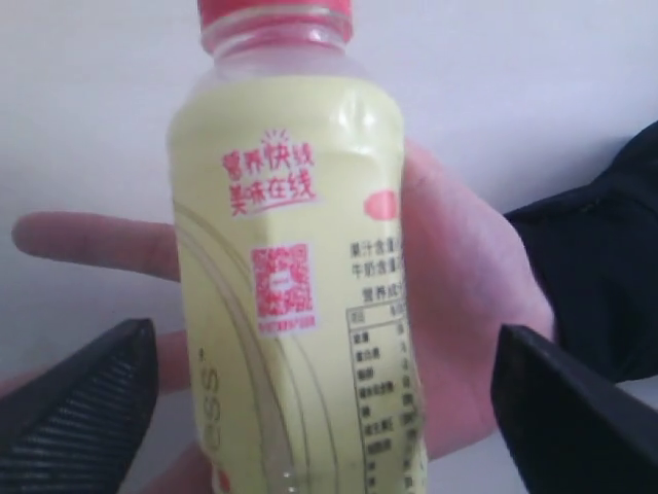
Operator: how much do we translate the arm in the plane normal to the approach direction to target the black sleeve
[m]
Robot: 0.097 m right, 0.000 m up
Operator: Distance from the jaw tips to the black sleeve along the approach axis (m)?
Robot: Around 0.076 m
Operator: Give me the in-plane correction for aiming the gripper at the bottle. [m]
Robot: 0.010 m left, 0.052 m up
